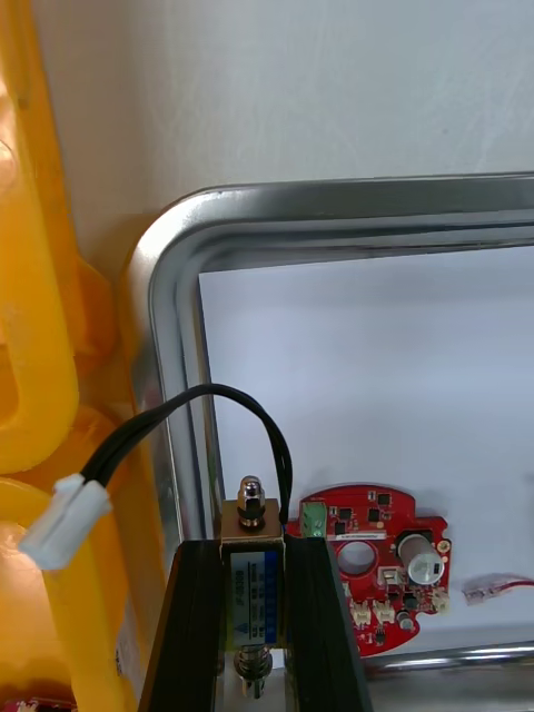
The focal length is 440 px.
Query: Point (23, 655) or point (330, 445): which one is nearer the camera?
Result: point (330, 445)
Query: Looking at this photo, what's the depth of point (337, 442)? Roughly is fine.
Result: 19 cm
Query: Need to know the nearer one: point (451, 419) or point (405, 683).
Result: point (451, 419)
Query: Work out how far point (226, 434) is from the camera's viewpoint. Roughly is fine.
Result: 19 cm
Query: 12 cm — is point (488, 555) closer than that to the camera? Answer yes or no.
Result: no
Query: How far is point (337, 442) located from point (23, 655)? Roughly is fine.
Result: 20 cm
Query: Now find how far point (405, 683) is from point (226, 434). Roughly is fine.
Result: 17 cm
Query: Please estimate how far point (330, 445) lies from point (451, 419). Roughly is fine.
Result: 5 cm
